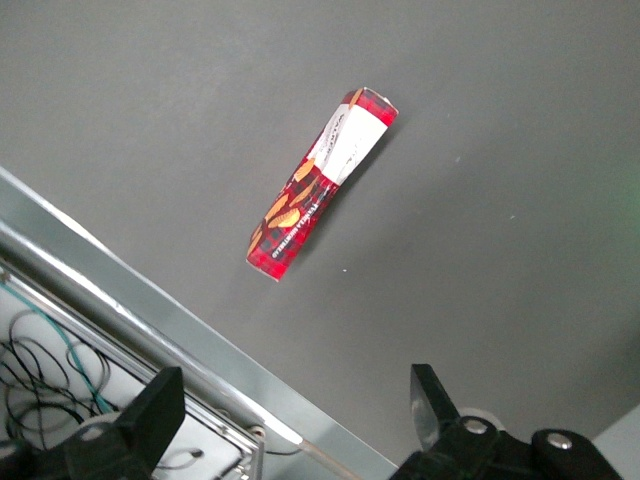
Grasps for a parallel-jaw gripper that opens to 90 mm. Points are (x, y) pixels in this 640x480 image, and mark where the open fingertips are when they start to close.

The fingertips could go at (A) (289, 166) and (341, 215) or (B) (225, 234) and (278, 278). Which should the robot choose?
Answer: A

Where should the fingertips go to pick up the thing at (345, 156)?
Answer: [[298, 153], [333, 226]]

